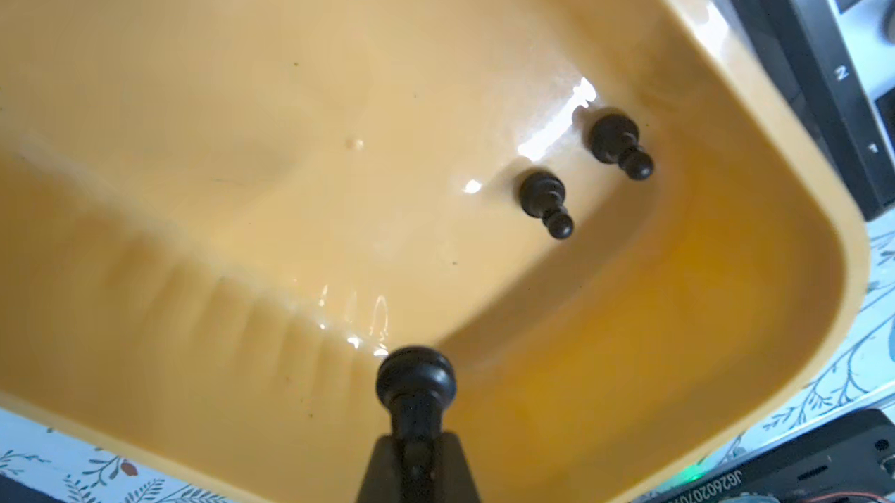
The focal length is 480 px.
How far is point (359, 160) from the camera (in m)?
0.159
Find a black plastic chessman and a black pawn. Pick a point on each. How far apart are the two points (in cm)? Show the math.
Black plastic chessman: pixel (612, 139), depth ≈ 15.2 cm
Black pawn: pixel (542, 188), depth ≈ 16.0 cm
Gap in the image plane ≈ 2.5 cm
Depth gap = 16.0 - 15.2 = 0.8 cm
Total distance = √(gap in the image plane² + depth gap²) = √(2.5² + 0.8²) = 2.6 cm
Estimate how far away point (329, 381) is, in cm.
18.3
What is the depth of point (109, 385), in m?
0.131
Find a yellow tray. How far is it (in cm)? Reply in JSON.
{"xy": [176, 39], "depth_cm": 13.8}
